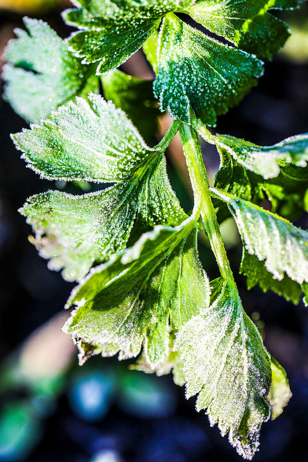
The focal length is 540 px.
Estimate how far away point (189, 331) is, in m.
0.154
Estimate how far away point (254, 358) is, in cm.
15.3
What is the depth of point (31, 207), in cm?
15.6
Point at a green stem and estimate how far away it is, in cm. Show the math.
Pixel: (205, 198)
Opposite edges: (184, 125), (230, 281)
Apparent span = √((230 - 184)² + (281 - 125)²) = 163 px
True span ≈ 4.6 cm
Depth = focal length · true span / apparent span = 540 · 4.6 / 163 = 15.2 cm
